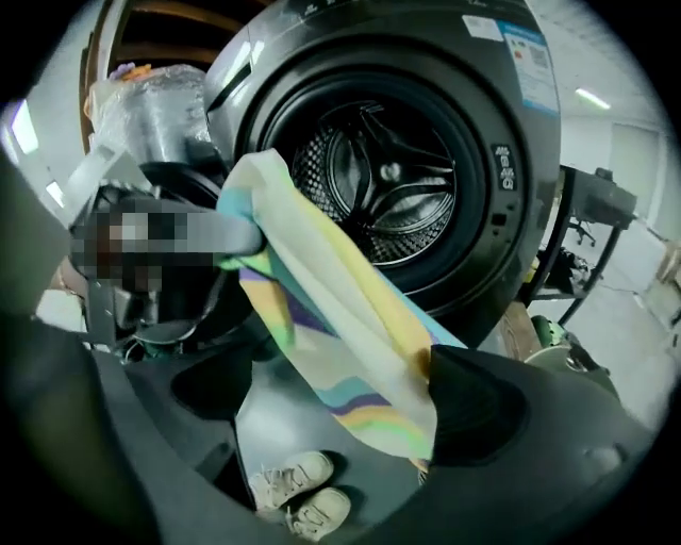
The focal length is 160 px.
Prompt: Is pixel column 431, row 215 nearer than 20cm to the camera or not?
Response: no

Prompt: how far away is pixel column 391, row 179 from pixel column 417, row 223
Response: ~20.7cm

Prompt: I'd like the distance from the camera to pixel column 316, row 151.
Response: ~50.5cm

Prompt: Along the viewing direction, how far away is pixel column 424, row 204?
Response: ~56.3cm

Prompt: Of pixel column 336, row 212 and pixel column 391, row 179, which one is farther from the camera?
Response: pixel column 336, row 212

